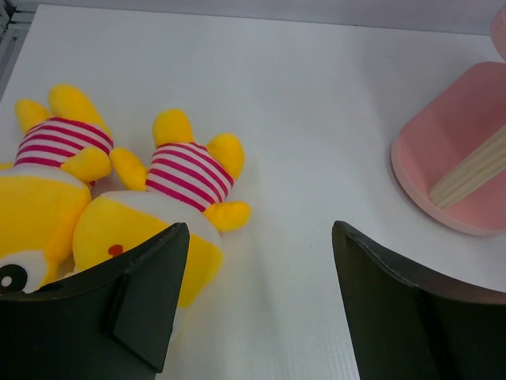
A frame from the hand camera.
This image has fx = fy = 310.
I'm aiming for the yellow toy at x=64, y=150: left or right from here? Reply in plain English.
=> From what I can see, left.
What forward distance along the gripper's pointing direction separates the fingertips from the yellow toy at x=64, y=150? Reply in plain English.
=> It's 120 millimetres.
